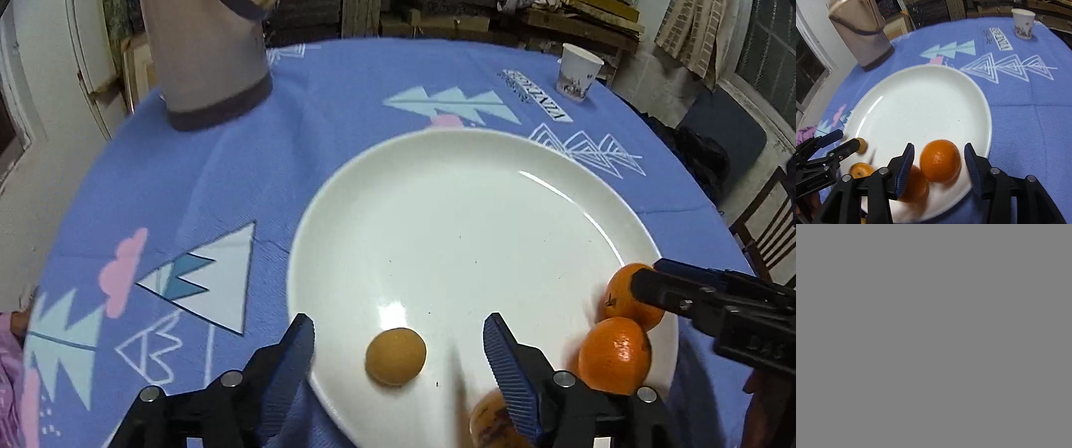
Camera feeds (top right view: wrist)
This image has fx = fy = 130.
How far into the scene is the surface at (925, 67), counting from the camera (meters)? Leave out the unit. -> 0.228
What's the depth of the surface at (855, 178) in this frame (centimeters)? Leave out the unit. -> 12.7
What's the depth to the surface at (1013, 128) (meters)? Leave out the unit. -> 0.146
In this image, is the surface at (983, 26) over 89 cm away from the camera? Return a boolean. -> false
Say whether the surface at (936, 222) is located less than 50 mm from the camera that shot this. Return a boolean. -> false
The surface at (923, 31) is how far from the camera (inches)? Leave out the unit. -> 18.5
